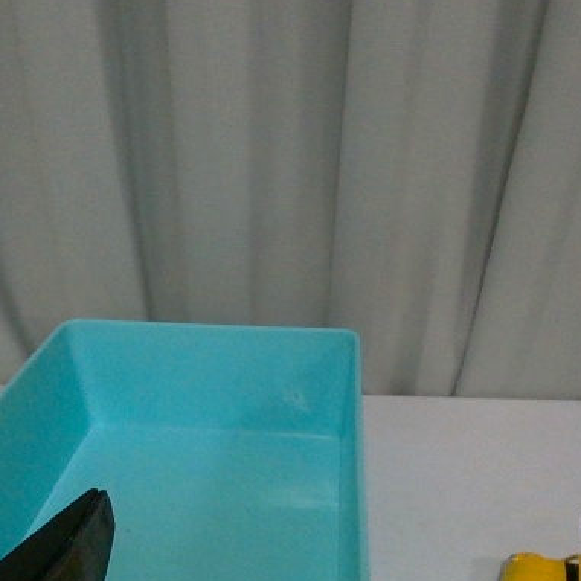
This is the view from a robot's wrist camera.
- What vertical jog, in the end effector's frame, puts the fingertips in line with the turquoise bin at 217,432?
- Down by 24.6 cm
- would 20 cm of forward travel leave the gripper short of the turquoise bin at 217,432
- Yes
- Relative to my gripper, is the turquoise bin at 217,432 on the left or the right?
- Left
